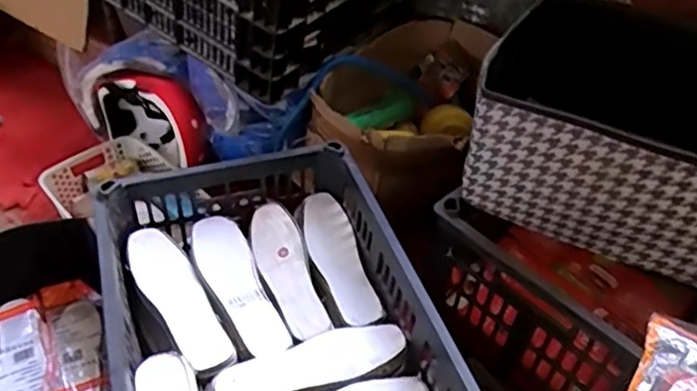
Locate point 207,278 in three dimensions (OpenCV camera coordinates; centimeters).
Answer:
(-18.3, 10.7, 81.8)

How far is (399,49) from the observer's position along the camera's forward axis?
1.141 meters

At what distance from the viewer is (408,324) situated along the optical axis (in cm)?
76.8

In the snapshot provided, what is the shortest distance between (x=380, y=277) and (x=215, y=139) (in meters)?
0.449

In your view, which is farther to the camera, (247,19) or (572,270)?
(572,270)

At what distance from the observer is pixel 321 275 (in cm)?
85.6

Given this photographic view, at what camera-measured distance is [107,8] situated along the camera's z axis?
122.1 centimetres

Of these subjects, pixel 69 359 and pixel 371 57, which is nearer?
pixel 69 359

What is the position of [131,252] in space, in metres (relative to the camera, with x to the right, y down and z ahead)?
(-0.290, 0.076, 0.844)

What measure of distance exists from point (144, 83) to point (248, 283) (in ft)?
1.581

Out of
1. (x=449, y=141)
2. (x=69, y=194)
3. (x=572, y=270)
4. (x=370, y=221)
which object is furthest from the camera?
(x=69, y=194)

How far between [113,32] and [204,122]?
0.348 meters

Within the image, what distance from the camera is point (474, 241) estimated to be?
0.819m

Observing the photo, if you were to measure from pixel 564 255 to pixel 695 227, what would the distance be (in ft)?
1.138

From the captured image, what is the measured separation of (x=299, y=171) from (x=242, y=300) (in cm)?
20.7

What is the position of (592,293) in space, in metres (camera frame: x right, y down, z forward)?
(0.397, 0.159, 1.027)

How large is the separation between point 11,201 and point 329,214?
64.9cm

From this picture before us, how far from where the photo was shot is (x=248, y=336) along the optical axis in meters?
0.768

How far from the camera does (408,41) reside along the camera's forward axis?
1.145m

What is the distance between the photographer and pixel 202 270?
32.68 inches

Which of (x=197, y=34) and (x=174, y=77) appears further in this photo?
(x=174, y=77)

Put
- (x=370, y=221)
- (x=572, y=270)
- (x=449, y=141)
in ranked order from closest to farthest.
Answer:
(x=370, y=221), (x=449, y=141), (x=572, y=270)

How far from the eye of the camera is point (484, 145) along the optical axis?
75.9 centimetres
